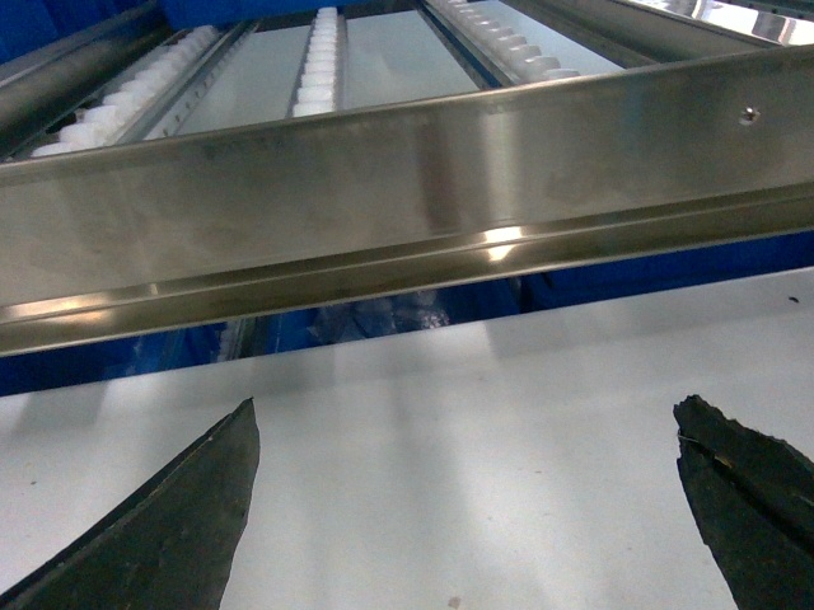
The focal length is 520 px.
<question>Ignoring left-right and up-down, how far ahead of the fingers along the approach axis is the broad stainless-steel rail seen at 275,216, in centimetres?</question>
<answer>14.8 cm</answer>
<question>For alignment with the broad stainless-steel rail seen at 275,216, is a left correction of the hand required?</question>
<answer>yes</answer>
